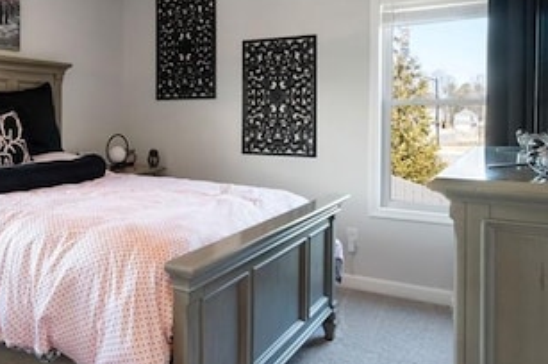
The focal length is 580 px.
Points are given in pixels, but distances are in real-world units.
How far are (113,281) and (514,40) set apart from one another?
2694mm

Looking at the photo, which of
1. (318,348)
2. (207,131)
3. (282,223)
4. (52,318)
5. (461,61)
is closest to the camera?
(52,318)

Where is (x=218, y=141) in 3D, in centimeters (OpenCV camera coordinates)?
(-45, -33, 458)

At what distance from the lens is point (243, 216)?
2.57 metres

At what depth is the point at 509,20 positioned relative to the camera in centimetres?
348

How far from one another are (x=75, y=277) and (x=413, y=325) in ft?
7.36

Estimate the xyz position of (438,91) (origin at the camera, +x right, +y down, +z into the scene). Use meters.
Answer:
(1.06, -0.61, 4.00)

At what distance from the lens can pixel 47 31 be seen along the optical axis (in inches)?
161

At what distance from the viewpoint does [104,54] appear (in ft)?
15.4

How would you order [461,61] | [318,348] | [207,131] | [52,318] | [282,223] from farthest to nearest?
[207,131] > [461,61] > [318,348] > [282,223] > [52,318]

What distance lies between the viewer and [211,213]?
2522 mm

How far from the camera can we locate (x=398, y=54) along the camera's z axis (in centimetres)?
406

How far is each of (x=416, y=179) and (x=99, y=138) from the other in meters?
2.51

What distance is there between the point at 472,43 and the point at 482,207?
270 centimetres

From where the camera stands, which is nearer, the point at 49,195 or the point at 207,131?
the point at 49,195

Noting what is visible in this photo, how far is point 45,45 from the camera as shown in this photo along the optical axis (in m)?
4.08

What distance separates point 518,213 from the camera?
1.42 metres

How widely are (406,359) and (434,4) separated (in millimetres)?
2199

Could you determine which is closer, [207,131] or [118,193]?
[118,193]

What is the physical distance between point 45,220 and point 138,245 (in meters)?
0.49

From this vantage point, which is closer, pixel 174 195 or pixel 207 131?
pixel 174 195

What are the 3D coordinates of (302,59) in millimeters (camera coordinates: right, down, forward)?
(197, -898, 4214)

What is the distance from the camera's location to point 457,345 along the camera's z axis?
153cm
